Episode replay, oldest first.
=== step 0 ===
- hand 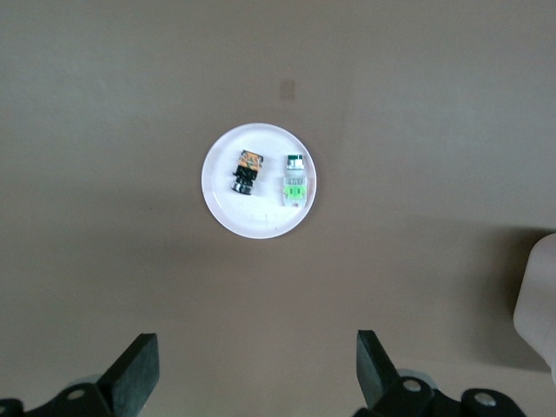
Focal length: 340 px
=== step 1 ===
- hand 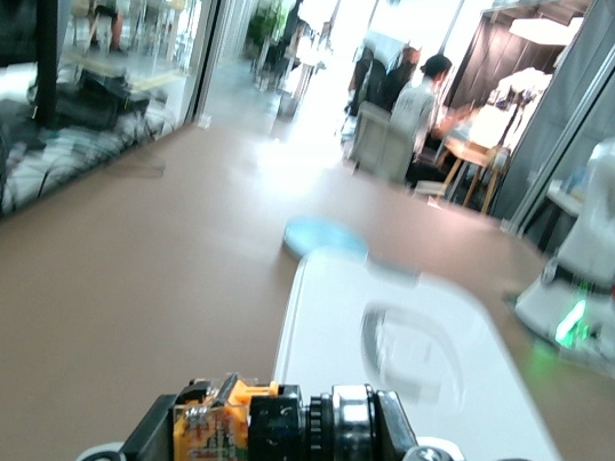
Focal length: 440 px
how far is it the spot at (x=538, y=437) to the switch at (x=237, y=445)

About 27.4 cm.

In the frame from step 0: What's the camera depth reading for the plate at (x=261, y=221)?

About 56.7 cm.

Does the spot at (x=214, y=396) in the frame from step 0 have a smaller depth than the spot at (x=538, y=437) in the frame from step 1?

No.

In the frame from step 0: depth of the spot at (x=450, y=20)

About 50.2 cm.

